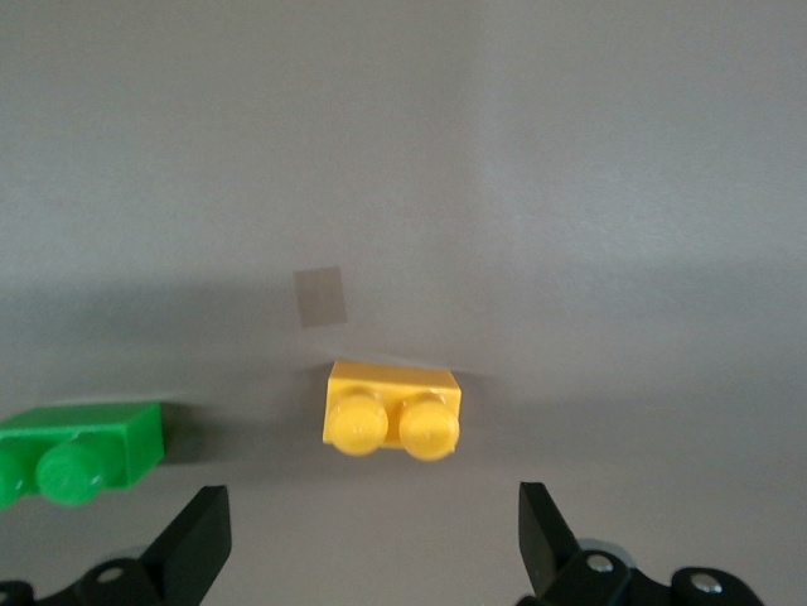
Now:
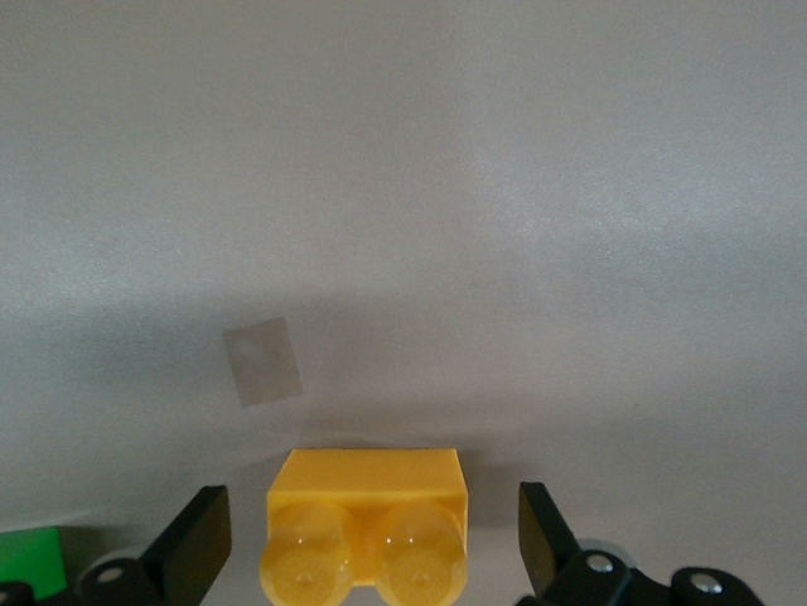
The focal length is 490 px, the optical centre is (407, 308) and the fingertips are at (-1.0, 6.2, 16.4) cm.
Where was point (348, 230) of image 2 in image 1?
[391, 209]
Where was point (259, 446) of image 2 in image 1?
[311, 357]
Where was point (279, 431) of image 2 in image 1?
[327, 347]
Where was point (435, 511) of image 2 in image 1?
[438, 400]
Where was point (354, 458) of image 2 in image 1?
[381, 369]
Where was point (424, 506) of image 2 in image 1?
[430, 397]
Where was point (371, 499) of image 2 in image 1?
[396, 390]
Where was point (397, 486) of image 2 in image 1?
[414, 384]
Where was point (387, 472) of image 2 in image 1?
[405, 377]
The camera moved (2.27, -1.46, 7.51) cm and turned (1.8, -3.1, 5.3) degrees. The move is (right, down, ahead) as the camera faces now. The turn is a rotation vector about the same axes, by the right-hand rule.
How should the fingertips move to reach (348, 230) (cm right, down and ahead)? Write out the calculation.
In image 1: (391, 209)
Lens distortion: small
With the camera's turn undone = (391, 209) rotated by (-1.8, 3.1, -5.3) degrees = (409, 226)
Parallax in x = 409 − 348 = 61 px
Pixels from centre = 409 − 407 = 2 px
Depth = (focal length × move right − pixels from centre × move ahead) ÷ parallax = (490 × 2.27 − 2 × 7.51) ÷ 61 = (1112.3 − 15.02) ÷ 61 = 1097.28 ÷ 61 = 18.0 cm
Right of the camera = (x − centre x) × depth ÷ focal length = (348 − 407) × 18.0 ÷ 490 = -2.2 cm
Down from the camera = (y − centre y) × depth ÷ focal length = (230 − 308) × 18.0 ÷ 490 = -2.9 cm
Offset = (right, down, depth) − fingertips = (-2.2, -2.9, 18.0) − (-1.0, 6.2, 16.4) = (-1.2, -9.1, 1.6) cm
Between the fingers? no
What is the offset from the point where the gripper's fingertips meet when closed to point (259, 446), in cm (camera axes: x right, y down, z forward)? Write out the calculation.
In image 1: (311, 357)
Lens distortion: small
With the camera's turn undone = (311, 357) rotated by (-1.8, 3.1, -5.3) degrees = (344, 379)
Parallax in x = 344 − 259 = 85 px
Pixels from centre = 344 − 407 = -63 px
Depth = (focal length × move right − pixels from centre × move ahead) ÷ parallax = (490 × 2.27 − (-63) × 7.51) ÷ 85 = (1112.3 − (-473.13)) ÷ 85 = 1585.43 ÷ 85 = 18.7 cm
Right of the camera = (x − centre x) × depth ÷ focal length = (259 − 407) × 18.7 ÷ 490 = -5.6 cm
Down from the camera = (y − centre y) × depth ÷ focal length = (446 − 308) × 18.7 ÷ 490 = 5.3 cm
Offset = (right, down, depth) − fingertips = (-5.6, 5.3, 18.7) − (-1.0, 6.2, 16.4) = (-4.6, -0.9, 2.3) cm
Between the fingers? no
